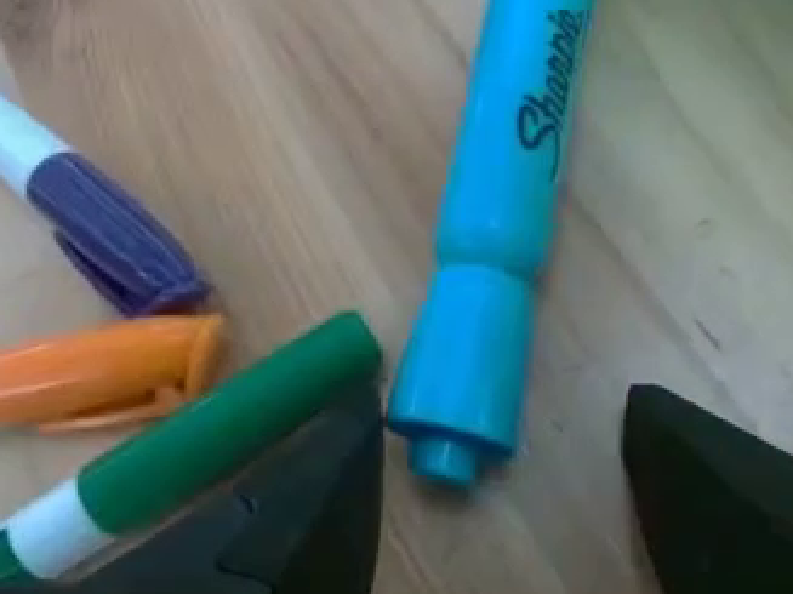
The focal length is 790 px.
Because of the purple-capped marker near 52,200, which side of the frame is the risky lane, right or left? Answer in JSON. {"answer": "left"}
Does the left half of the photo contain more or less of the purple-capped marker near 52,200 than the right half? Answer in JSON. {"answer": "more"}
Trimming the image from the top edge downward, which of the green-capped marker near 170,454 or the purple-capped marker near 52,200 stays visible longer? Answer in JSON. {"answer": "the green-capped marker"}
